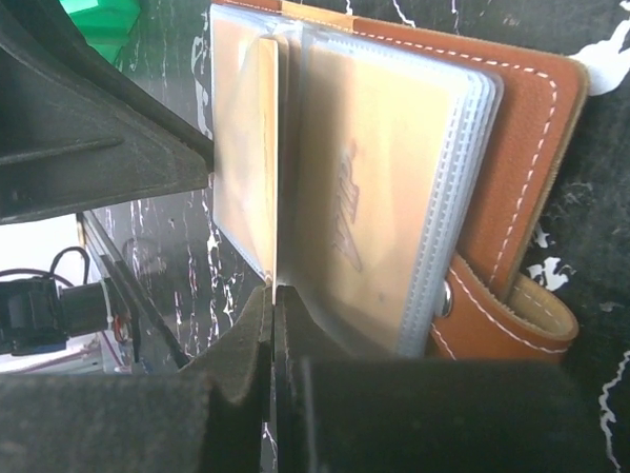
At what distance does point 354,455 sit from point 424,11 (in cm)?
10.8

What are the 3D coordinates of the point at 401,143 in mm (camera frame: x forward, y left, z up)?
(100, -18, 20)

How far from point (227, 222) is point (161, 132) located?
0.046 meters

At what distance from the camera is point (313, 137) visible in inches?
5.11

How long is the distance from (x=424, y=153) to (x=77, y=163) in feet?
0.444

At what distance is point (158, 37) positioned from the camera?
283 mm

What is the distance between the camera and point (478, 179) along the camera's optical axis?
9.3 centimetres

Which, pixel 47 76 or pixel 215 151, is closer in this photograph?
pixel 47 76

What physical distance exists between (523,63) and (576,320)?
50 mm

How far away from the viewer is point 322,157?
128mm

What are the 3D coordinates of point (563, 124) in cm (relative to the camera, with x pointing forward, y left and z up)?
(7.9, -4.1, 1.9)

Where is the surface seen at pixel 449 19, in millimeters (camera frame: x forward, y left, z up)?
(105, -30, 49)

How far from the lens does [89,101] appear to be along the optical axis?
0.160 metres

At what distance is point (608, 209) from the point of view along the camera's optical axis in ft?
0.277

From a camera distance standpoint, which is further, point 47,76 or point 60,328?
point 60,328

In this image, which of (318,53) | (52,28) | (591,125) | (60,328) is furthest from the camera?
(60,328)

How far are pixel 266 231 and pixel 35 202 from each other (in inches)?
3.61

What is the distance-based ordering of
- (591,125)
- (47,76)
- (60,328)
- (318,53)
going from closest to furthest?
(591,125)
(318,53)
(47,76)
(60,328)

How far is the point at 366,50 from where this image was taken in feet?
0.342

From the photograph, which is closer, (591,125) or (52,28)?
(591,125)

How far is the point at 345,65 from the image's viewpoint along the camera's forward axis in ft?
0.363

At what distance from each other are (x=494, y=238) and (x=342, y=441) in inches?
2.87

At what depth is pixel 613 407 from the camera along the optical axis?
89mm
